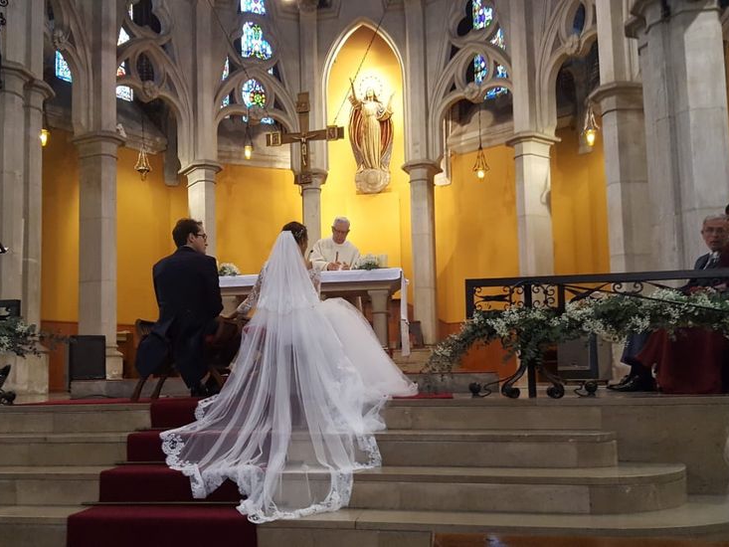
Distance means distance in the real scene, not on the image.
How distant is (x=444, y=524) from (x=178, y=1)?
1264 cm

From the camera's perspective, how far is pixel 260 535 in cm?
467

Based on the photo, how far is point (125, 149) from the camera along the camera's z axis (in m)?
15.3

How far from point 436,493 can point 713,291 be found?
2.58 metres

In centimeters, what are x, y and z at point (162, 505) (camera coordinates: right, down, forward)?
(-125, 144, 511)

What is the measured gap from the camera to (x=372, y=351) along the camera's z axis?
6.82m

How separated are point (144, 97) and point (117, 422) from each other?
9.36 meters

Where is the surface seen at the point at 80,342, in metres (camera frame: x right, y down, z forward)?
(-3.66, 0.89, 10.57)

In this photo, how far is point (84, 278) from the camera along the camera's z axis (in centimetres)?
1261

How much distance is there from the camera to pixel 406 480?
4.98 meters

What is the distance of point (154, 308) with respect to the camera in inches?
607

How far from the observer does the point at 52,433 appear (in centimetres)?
613

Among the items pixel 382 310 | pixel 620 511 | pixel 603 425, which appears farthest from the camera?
pixel 382 310

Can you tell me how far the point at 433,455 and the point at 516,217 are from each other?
9.52 m

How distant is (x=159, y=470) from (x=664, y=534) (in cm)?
300

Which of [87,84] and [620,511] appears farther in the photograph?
[87,84]

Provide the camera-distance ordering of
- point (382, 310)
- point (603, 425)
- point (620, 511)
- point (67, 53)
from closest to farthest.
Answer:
point (620, 511)
point (603, 425)
point (382, 310)
point (67, 53)

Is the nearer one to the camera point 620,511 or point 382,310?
point 620,511

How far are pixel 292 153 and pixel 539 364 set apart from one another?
977 cm

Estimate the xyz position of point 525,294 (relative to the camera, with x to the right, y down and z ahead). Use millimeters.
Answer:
(1228, 163, 6412)

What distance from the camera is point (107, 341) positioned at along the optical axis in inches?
488

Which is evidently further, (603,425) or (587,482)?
(603,425)

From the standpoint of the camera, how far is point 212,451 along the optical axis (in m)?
5.33
